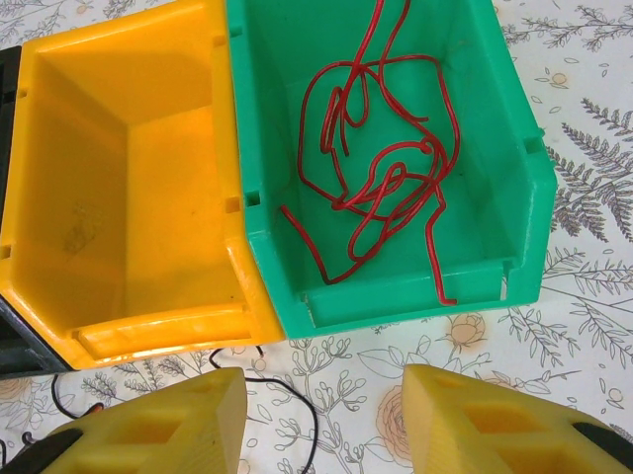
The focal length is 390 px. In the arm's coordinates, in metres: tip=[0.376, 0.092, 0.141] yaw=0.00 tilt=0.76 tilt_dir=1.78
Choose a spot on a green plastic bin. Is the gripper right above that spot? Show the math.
Green plastic bin: at (493, 227)
Where the gripper would land: (368, 368)
Gap right in the picture ≈ 0.067 m
Gap up in the picture ≈ 0.066 m
Picture right, in the arm's axes = (cos(yaw), sin(yaw)) = (cos(0.00), sin(0.00)) = (1.000, 0.000)
Picture up, in the arm's axes = (-sin(yaw), cos(yaw)) = (0.000, 1.000)
Move = gap right * picture right + gap up * picture up = 0.067 * (1.000, 0.000) + 0.066 * (0.000, 1.000) = (0.067, 0.066) m
Goal = tip + move = (0.376, 0.092) + (0.067, 0.066) = (0.443, 0.158) m
Distance to move = sqrt(0.067^2 + 0.066^2) = 0.094 m
Lined up (within 0.02 m)? 0.094 >= 0.02, so no
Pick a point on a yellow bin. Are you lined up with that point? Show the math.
Yellow bin: at (129, 264)
Where the gripper would land: (368, 368)
Gap right in the picture ≈ -0.151 m
Gap up in the picture ≈ 0.067 m
Picture right, in the arm's axes = (cos(yaw), sin(yaw)) = (cos(0.00), sin(0.00)) = (1.000, 0.000)
Picture up, in the arm's axes = (-sin(yaw), cos(yaw)) = (0.000, 1.000)
Move = gap right * picture right + gap up * picture up = -0.151 * (1.000, 0.000) + 0.067 * (0.000, 1.000) = (-0.151, 0.067) m
Goal = tip + move = (0.376, 0.092) + (-0.151, 0.067) = (0.225, 0.159) m
Distance to move = sqrt((-0.151)^2 + 0.067^2) = 0.165 m
Lined up (within 0.02 m)? 0.165 >= 0.02, so no
